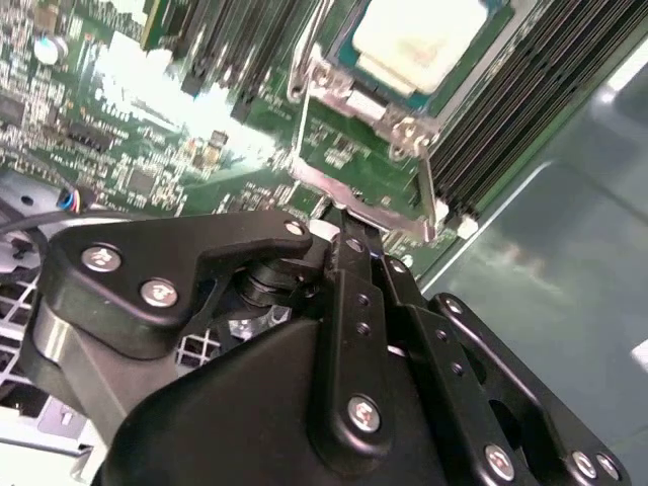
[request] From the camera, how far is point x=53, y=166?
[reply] 7.2 inches.
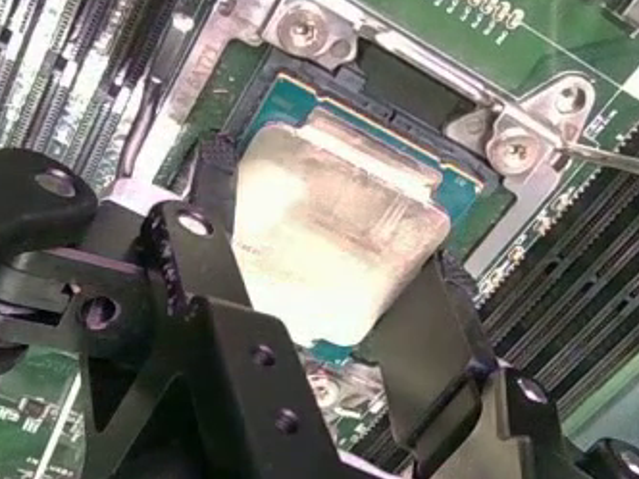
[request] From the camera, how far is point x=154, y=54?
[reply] 5.4 inches.
